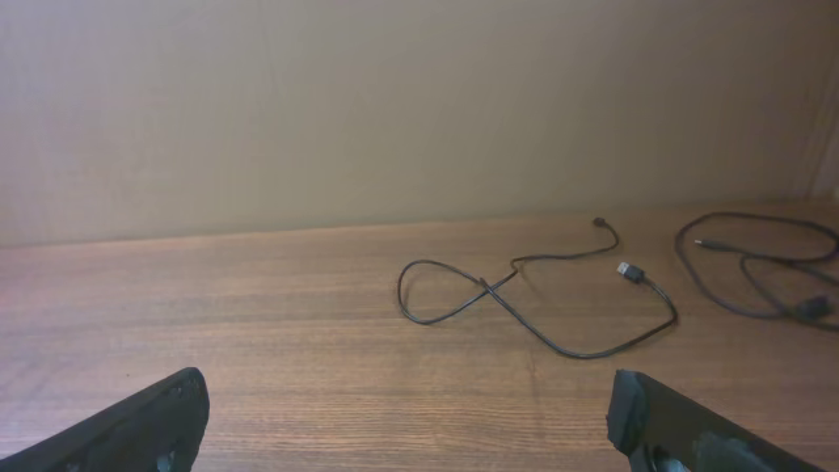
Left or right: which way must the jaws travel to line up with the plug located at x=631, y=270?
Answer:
Right.
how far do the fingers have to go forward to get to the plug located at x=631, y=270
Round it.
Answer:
0.32 m.
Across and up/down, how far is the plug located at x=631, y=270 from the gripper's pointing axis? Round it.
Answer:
0.23 m to the right, then 0.15 m down.
